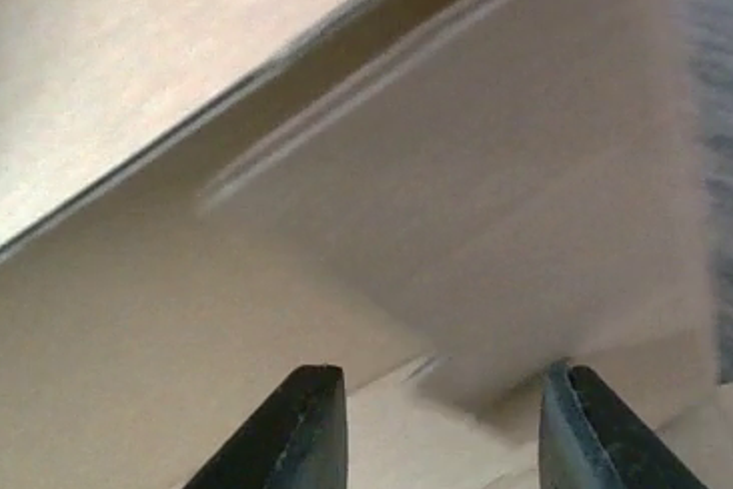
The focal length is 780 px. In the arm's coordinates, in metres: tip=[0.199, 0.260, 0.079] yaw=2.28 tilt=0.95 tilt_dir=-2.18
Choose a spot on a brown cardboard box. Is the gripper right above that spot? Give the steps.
Brown cardboard box: pixel (287, 67)
Spot straight below the gripper: (556, 458)
Offset right in the image ~ 0.009 m (measured parallel to the ground, though from here the point appears left of the landing spot)
Offset up in the image ~ 0.013 m
Image right, in the arm's axes = (cos(yaw), sin(yaw)) = (cos(2.28), sin(2.28)) = (-0.651, 0.759)
Image up, in the arm's axes = (-sin(yaw), cos(yaw)) = (-0.759, -0.651)
Move = offset right * image right + offset up * image up = 0.009 * (-0.651, 0.759) + 0.013 * (-0.759, -0.651) = (-0.016, -0.002) m
Target = tip + move = (0.199, 0.260) + (-0.016, -0.002) = (0.183, 0.258) m
Distance to move = sqrt((-0.016)**2 + (-0.002)**2) = 0.016 m
Lined up (within 0.02 m)? 0.016 < 0.02, so yes
